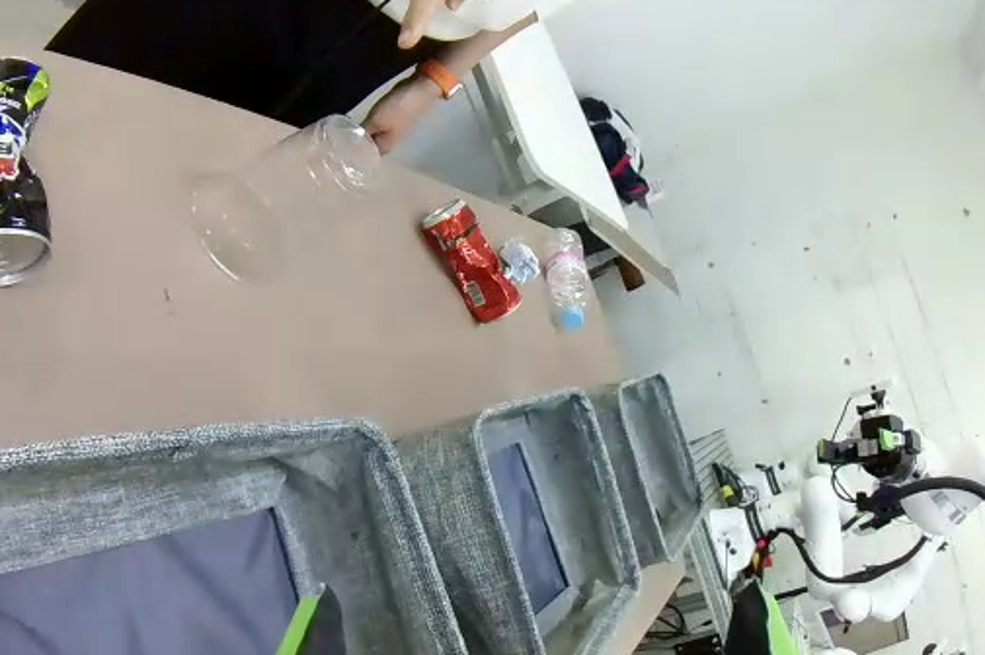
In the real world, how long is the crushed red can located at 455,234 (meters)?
0.126 meters.

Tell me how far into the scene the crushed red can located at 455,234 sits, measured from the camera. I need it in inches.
26.8 inches.

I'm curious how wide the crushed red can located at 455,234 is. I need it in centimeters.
5.1 centimeters.

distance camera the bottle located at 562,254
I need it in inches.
38.1 inches.

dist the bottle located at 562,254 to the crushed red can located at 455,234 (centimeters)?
32.0 centimeters.

